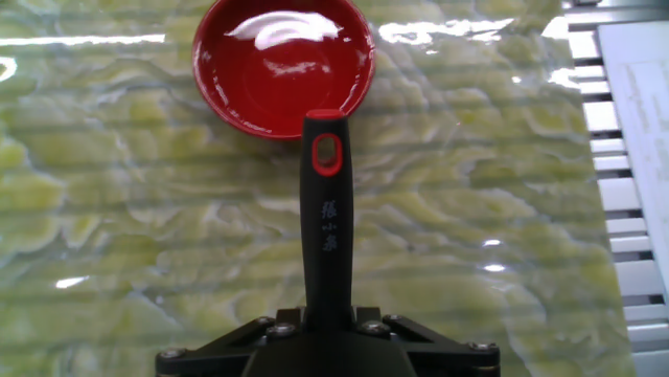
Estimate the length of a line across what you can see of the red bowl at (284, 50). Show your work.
True size ≈ 15.9 cm
Edges: (193, 70), (373, 70)
Size in pixels = 373 - 193 = 180 px
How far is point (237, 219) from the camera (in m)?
0.438
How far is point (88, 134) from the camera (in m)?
0.452
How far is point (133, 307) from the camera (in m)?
0.417
